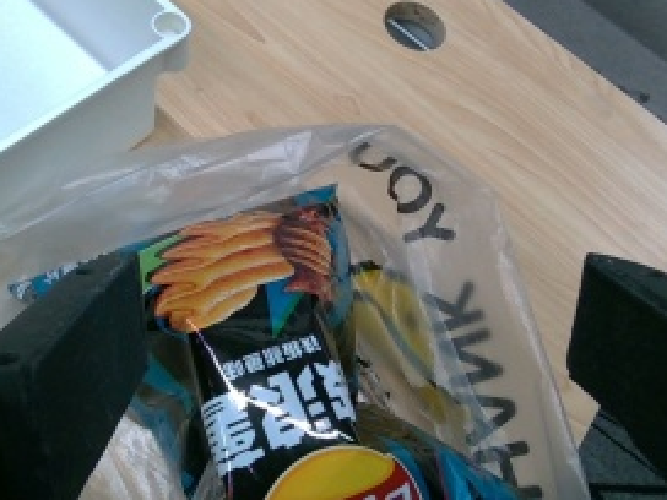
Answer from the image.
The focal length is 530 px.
Q: Range to the bag at (479, 273)? A rough figure will do. Don't guess: give missing if it isn't shown.
A: Around 27 cm.
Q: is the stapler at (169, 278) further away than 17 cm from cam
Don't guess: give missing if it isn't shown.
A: missing
Q: Identify whichever of the spot at pixel (60, 175) and the packet at (283, 356) lies farther from the camera. Don't guess: give missing if it isn't shown.
A: The spot at pixel (60, 175) is further away.
